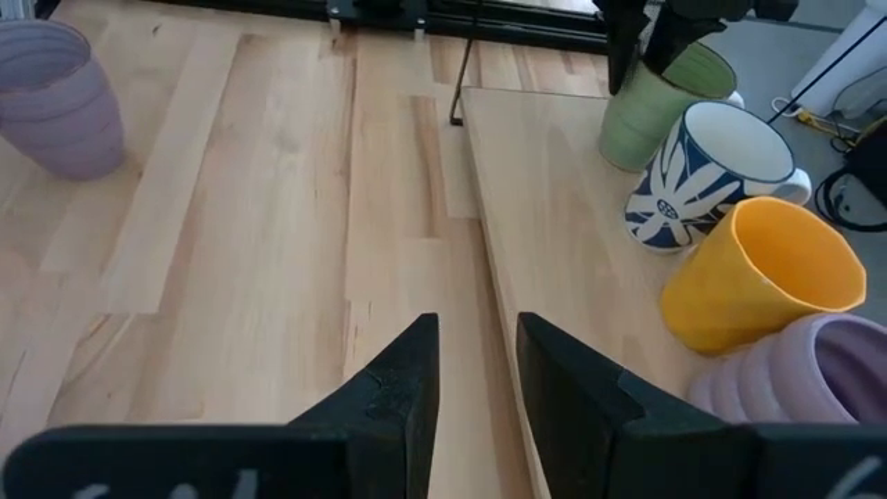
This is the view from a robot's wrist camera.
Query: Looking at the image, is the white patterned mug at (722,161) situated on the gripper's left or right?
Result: right
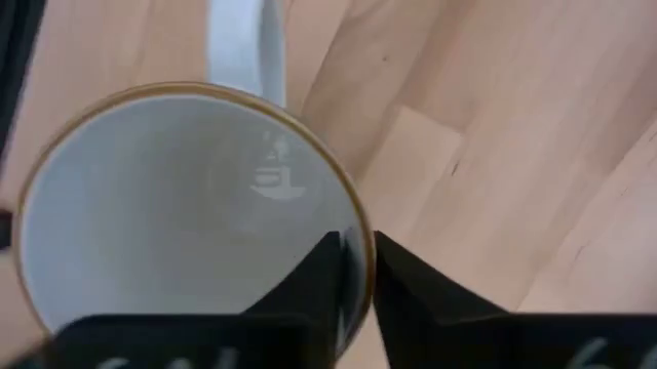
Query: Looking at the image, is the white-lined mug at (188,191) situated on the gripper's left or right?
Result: left
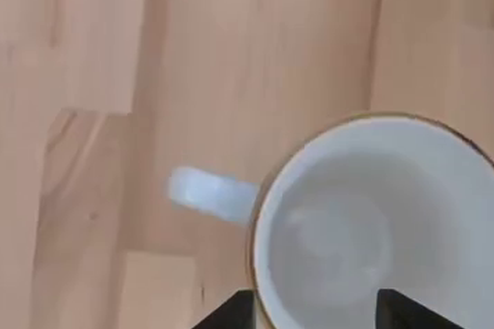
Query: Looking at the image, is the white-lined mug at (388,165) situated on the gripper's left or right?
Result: right
